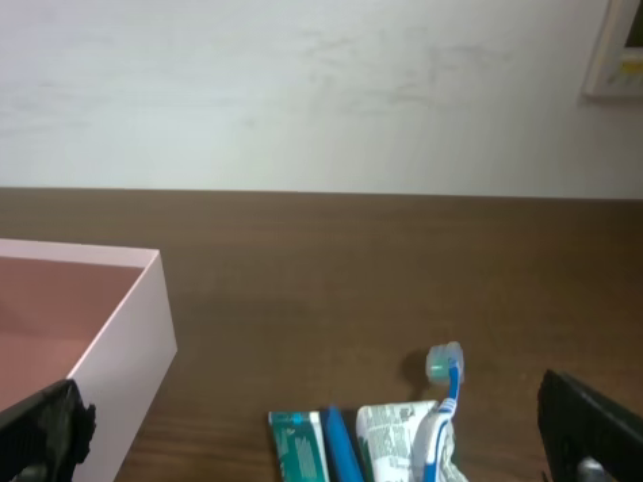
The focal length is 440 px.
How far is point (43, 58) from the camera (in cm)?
55.7
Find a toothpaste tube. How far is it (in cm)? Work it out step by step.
Location: (295, 427)
Edges: (277, 452), (324, 446)
Size in pixels = sqrt((324 - 277)^2 + (452 - 446)^2) = 47 px
Real size ≈ 2.8 cm
Depth = focal length * real size / size in pixels = 440 * 2.8 / 47 = 26.2 cm
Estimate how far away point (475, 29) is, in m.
0.52
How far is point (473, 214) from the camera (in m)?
0.57
